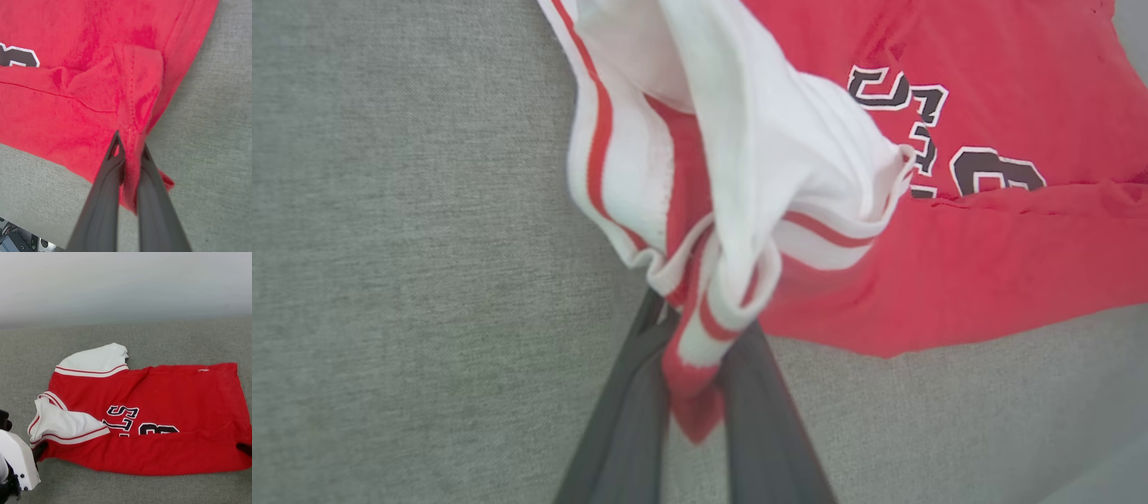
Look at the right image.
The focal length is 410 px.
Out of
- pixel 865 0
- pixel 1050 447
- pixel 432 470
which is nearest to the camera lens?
pixel 432 470

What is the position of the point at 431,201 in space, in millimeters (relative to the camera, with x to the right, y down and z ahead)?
(-94, -18, 147)

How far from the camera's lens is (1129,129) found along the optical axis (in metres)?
0.269

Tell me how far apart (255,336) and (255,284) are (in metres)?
0.016

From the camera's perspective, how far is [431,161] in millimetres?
149

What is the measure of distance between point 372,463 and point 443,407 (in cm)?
2.5

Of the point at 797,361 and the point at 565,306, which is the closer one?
the point at 565,306

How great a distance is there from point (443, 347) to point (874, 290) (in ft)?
0.548

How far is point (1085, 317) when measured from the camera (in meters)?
0.252

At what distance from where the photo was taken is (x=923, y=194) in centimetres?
20.5

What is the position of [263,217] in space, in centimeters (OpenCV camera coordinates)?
(-14.1, -1.1, 13.2)

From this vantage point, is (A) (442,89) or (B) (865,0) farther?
(B) (865,0)

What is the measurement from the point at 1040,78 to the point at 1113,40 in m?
0.099

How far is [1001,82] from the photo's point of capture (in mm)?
244

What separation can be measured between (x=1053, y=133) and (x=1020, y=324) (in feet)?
0.431

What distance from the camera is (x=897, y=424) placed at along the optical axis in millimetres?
198

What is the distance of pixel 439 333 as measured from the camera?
14.2cm

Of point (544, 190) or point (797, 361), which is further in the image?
point (797, 361)

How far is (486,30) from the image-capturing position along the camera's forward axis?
163 millimetres

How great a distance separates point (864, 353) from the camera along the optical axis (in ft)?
0.640

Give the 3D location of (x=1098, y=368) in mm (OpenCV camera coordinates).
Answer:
(261, 77, 255)

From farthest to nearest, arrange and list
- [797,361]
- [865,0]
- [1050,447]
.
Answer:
1. [1050,447]
2. [865,0]
3. [797,361]

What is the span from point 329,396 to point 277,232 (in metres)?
0.055
